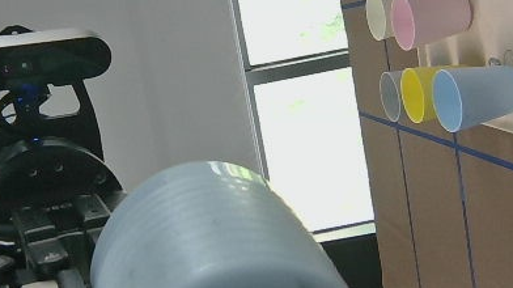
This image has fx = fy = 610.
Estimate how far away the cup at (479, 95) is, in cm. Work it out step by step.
True span ≈ 6.6 cm
Edges: (472, 67), (486, 121)
Apparent span = √((486 - 472)² + (121 - 67)²) = 56 px
Distance = focal length · true span / apparent span = 610 · 6.6 / 56 = 71.9 cm
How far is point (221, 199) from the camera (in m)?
0.15
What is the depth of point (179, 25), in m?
2.31
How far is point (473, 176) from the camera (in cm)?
89.1
